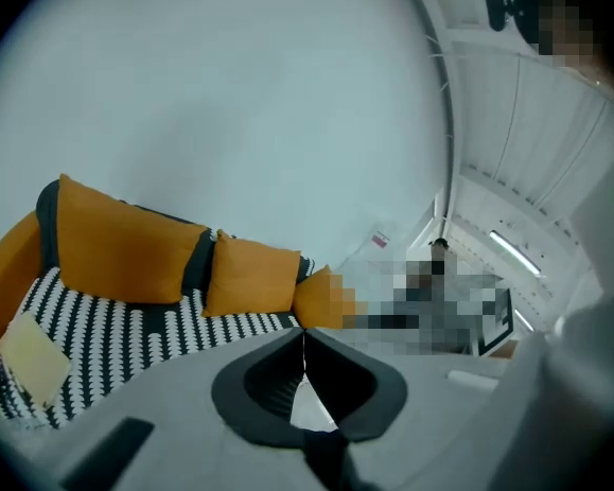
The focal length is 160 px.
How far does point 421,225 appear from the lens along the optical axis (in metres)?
3.099

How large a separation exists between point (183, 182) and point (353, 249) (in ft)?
4.689

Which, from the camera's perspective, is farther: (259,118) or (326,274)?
(326,274)

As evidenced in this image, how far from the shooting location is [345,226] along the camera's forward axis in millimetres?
1262

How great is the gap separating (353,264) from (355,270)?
2.64 inches

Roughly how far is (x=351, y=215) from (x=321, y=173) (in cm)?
47.9

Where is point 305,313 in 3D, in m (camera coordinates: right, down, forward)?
(-0.006, 0.415, 0.928)

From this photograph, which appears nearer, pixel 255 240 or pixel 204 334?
pixel 204 334

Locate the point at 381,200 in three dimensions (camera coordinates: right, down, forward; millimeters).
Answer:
(662, -401, 1339)

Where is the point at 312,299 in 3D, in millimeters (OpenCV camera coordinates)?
(34, 338, 966)

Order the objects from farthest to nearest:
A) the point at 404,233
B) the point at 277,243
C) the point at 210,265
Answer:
the point at 404,233, the point at 277,243, the point at 210,265

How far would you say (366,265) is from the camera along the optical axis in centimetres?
143.4

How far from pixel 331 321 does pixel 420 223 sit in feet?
10.538

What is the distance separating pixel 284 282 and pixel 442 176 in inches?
108.03

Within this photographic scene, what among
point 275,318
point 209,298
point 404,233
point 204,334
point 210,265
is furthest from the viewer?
point 404,233

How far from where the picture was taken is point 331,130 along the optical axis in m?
0.744

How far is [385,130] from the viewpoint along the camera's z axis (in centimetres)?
92.2

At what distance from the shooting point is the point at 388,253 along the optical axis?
1.364m

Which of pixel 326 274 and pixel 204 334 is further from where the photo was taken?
pixel 326 274

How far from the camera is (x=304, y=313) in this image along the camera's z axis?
0.932 meters

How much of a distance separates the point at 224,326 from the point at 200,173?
0.658 m

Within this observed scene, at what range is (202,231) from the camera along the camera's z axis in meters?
0.502

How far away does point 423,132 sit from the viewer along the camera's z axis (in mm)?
1138
